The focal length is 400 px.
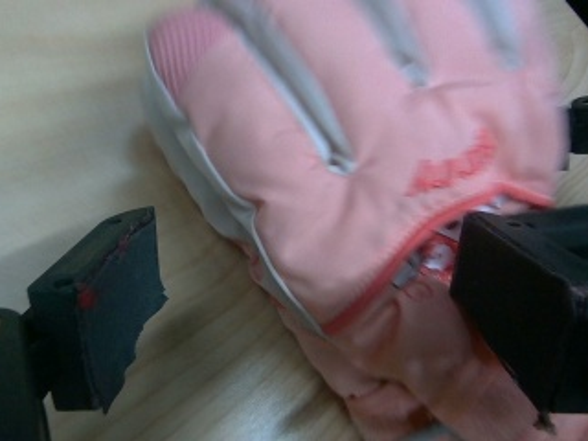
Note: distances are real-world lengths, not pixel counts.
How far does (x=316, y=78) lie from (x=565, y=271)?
6.2 cm

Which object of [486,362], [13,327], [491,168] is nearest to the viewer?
[13,327]

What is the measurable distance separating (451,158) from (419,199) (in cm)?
1.7

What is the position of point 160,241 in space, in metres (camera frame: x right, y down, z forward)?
(-0.042, 0.007, 0.123)

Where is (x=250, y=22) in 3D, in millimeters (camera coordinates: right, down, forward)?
(-10, -46, 92)

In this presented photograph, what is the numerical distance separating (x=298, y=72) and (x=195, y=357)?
0.275 feet

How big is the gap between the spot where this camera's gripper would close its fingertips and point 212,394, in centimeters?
5.2

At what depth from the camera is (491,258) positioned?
8.1 centimetres

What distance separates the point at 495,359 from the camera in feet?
0.29

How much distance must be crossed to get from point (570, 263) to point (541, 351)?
0.051 ft

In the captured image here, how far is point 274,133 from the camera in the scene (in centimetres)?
9.0

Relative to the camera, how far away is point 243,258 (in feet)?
0.44

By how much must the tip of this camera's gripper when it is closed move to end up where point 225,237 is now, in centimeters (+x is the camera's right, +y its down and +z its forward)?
(-2.7, -0.1, 2.0)

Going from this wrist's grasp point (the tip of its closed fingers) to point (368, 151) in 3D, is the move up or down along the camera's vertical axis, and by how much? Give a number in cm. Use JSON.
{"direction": "up", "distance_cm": 2.2}

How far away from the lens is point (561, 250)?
0.07 meters

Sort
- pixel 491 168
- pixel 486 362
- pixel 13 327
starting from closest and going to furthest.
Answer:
pixel 13 327 → pixel 486 362 → pixel 491 168

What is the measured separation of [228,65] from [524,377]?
0.288ft

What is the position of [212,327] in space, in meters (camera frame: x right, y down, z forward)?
(-0.025, 0.033, 0.121)

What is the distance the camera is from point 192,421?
10.9cm

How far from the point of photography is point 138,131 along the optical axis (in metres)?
0.13

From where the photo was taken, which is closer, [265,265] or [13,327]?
[13,327]

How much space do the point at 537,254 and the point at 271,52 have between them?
0.07 m

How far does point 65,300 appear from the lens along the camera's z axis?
6.0cm

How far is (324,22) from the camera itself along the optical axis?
9.2 cm

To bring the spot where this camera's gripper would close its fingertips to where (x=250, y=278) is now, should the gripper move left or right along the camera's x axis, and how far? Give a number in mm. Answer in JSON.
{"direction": "left", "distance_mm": 18}

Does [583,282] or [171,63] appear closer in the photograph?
[583,282]
